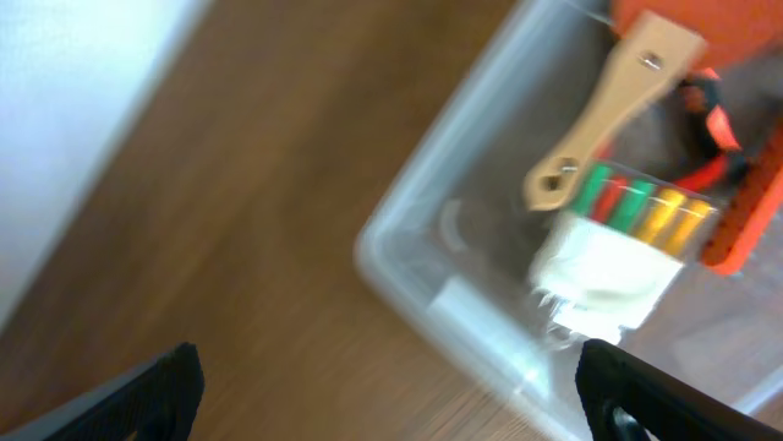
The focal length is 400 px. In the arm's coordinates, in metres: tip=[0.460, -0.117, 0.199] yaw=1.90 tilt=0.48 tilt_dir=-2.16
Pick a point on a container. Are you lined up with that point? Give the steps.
Container: pixel (453, 237)
Where the gripper would land: (475, 248)
Gap right in the image ≈ -0.017 m
Gap up in the image ≈ 0.007 m
Image right, in the arm's axes = (cos(yaw), sin(yaw)) = (cos(1.90), sin(1.90)) = (-0.323, 0.946)
Image up, in the arm's axes = (-sin(yaw), cos(yaw)) = (-0.946, -0.323)
Move = gap right × image right + gap up × image up = -0.017 × (-0.323, 0.946) + 0.007 × (-0.946, -0.323) = (-0.001, -0.018) m
Goal = tip + move = (0.460, -0.117) + (-0.001, -0.018) = (0.459, -0.135) m
Length of the move = √((-0.001)² + (-0.018)²) = 0.018 m
Lined up (within 0.02 m)? 0.018 < 0.02, so yes
